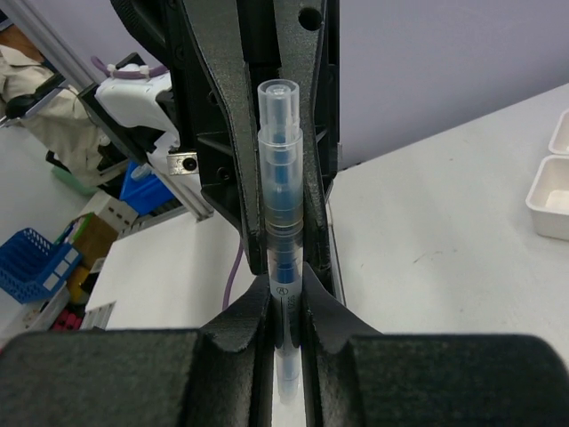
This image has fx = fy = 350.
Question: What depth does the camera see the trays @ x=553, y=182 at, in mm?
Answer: 471

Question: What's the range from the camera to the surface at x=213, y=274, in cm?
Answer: 68

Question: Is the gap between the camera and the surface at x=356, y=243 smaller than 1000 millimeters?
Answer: Yes.

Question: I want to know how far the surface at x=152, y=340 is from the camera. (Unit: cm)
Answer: 3

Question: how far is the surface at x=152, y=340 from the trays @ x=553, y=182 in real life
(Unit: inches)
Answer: 23

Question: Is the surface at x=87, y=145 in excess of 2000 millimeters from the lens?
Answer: No.

